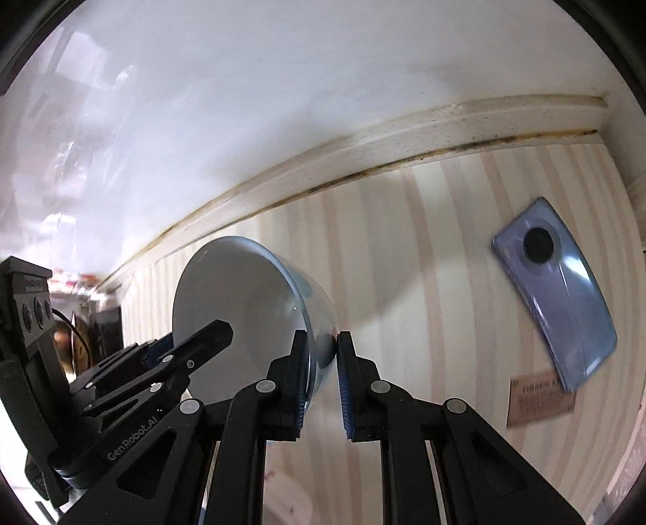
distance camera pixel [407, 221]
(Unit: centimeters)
The camera is 18.7 centimeters from pixel [407, 221].

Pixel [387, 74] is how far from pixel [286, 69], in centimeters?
Approximately 6.6 centimeters.

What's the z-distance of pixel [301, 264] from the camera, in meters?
Roughly 0.229 meters.

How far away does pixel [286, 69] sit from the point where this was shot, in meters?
The depth is 0.112 meters.

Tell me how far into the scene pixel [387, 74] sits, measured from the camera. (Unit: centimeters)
Estimated at 12.2 centimeters.

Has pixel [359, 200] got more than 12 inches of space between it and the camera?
No.

